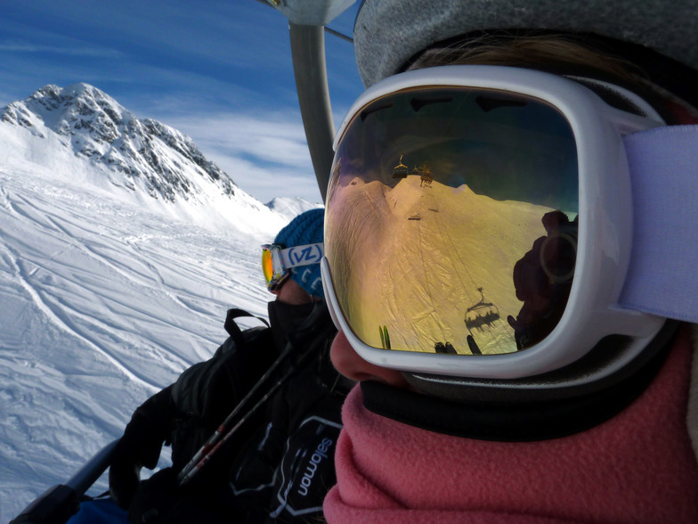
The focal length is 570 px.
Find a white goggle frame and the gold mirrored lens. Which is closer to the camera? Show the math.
White goggle frame: at (593, 229), depth ≈ 19.1 cm
Gold mirrored lens: at (453, 221), depth ≈ 21.9 cm
Comparison: 19.1 < 21.9
Closer to the camera: white goggle frame
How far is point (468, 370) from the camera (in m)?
0.210
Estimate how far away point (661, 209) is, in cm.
19.3
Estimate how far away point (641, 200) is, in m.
0.195
